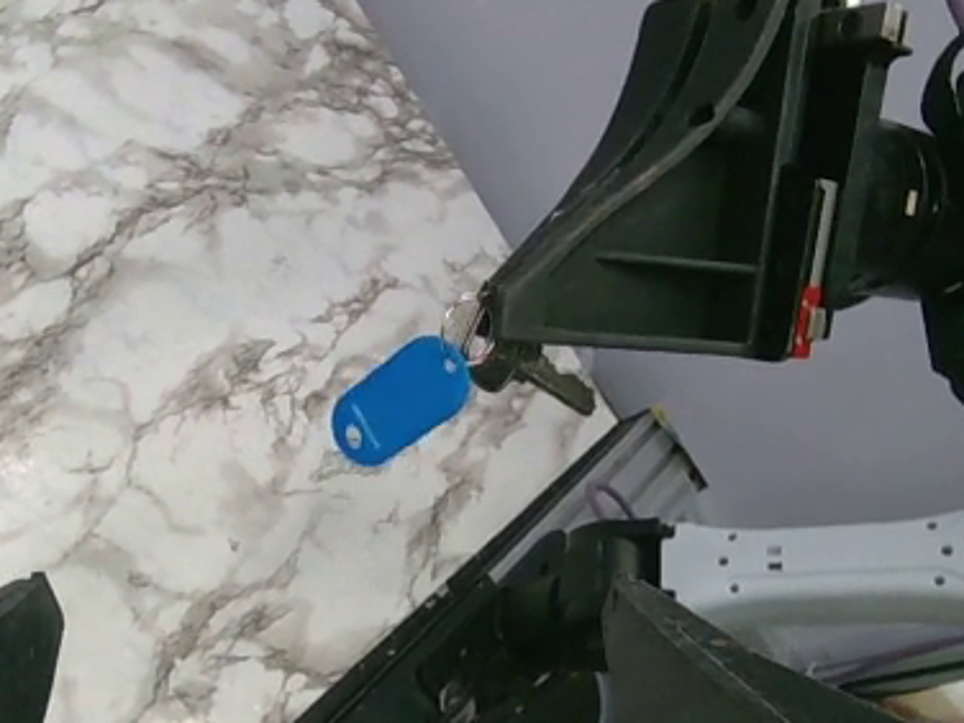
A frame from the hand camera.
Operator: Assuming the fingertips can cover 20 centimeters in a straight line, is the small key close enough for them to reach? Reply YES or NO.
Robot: YES
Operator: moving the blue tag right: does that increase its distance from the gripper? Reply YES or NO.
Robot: YES
